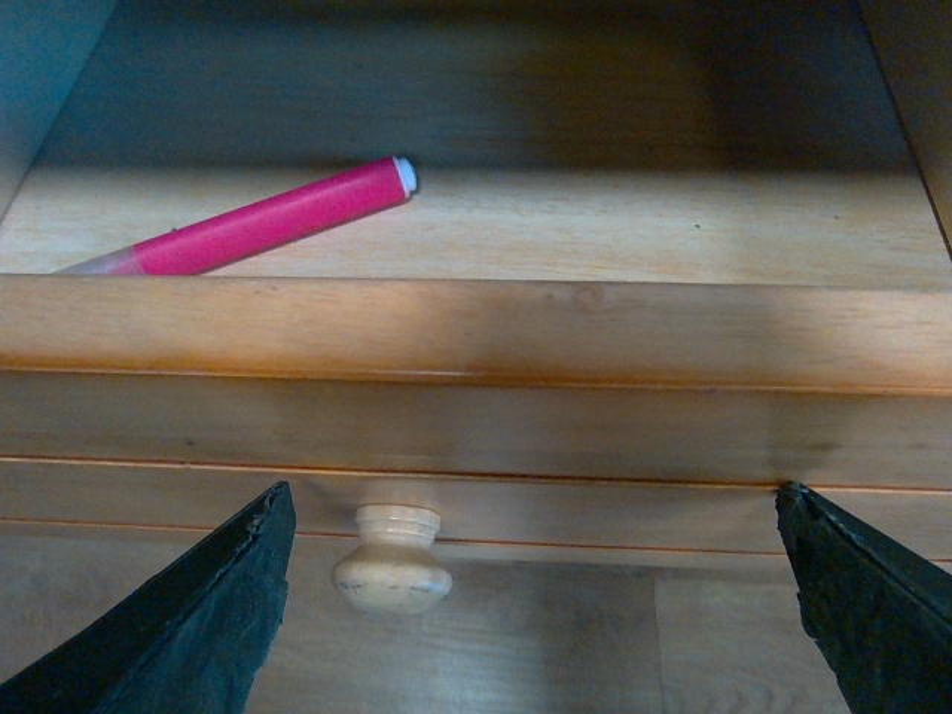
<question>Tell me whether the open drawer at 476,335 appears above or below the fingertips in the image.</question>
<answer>above</answer>
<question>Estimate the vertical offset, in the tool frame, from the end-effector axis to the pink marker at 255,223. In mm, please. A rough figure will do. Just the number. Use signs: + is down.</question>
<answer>-18</answer>
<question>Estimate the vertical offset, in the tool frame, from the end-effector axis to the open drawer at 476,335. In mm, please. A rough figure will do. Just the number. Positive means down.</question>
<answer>-37</answer>
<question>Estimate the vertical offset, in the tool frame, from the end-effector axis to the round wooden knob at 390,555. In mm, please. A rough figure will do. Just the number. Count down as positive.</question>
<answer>13</answer>
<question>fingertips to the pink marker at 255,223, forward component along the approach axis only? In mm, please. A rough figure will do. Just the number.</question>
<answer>99</answer>
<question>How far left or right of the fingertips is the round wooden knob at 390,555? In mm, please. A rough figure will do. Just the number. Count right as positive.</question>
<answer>-23</answer>
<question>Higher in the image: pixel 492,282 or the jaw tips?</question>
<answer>pixel 492,282</answer>
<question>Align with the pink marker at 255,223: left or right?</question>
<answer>left</answer>
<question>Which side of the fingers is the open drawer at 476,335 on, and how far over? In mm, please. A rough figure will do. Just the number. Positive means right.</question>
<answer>-8</answer>
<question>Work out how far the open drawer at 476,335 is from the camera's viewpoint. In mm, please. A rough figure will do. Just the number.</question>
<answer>71</answer>
